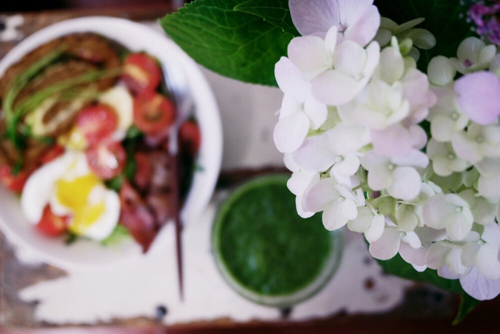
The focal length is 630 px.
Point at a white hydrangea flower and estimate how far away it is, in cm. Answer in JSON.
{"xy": [295, 108], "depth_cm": 23.2}
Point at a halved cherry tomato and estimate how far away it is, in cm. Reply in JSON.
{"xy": [152, 112], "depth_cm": 39.5}
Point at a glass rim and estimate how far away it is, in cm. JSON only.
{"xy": [273, 298], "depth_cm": 39.6}
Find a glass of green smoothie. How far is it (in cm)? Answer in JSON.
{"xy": [272, 245], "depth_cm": 39.8}
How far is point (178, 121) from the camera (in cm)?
39.7
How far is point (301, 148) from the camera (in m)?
0.232
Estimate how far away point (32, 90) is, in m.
0.390
